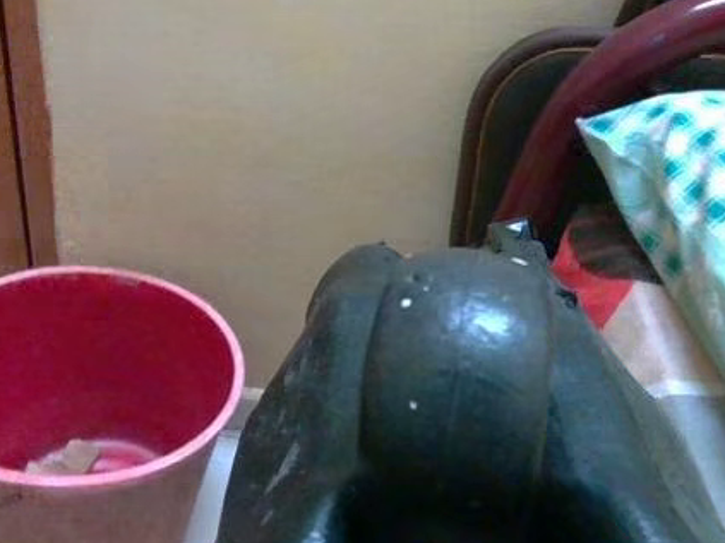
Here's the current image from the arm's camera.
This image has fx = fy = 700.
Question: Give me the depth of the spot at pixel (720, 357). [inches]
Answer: 15.3 in

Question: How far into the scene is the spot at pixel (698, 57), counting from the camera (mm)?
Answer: 503 mm

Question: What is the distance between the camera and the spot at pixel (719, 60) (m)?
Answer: 0.505 m

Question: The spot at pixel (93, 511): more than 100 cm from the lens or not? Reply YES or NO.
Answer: NO

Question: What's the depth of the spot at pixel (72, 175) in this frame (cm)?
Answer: 72.8 cm

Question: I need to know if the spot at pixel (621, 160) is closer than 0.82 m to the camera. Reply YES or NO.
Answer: YES

